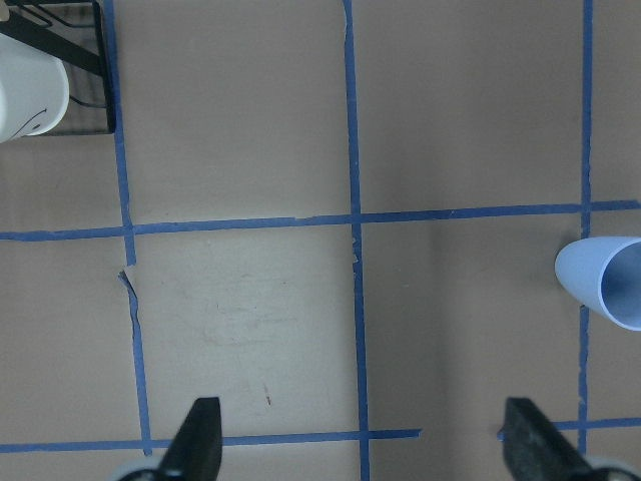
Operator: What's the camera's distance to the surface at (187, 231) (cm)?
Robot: about 48.9cm
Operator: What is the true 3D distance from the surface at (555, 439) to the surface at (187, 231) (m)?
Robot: about 0.427m
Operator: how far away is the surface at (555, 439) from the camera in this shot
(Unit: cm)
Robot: about 11.8cm
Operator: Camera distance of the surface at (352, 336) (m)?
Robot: about 0.500m
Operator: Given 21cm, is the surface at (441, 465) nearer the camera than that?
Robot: no
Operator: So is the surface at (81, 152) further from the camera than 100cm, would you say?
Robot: no
